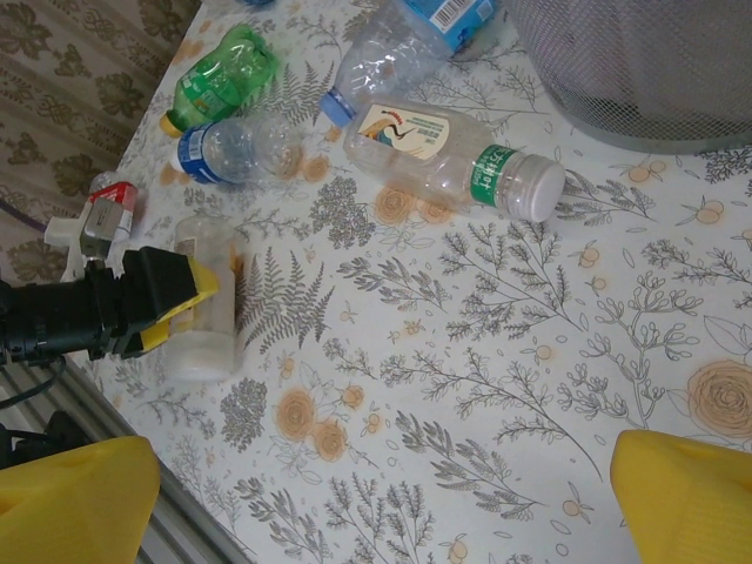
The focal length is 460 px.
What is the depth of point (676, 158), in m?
0.284
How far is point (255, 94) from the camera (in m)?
0.543
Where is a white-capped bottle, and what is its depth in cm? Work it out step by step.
Position in the image: (435, 153)
Edges: (438, 203), (472, 118)
Size in pixels = √((472 − 438)² + (203 − 118)²) = 92 px
Physical size ≈ 6.3 cm
Depth = focal length × physical size ÷ size in pixels = 460 × 6.3 ÷ 92 = 31.5 cm
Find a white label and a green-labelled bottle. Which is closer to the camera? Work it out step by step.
White label: at (418, 135), depth ≈ 31.8 cm
Green-labelled bottle: at (241, 65), depth ≈ 51.7 cm
Comparison: 31.8 < 51.7
Closer: white label
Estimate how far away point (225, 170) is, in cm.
46.6
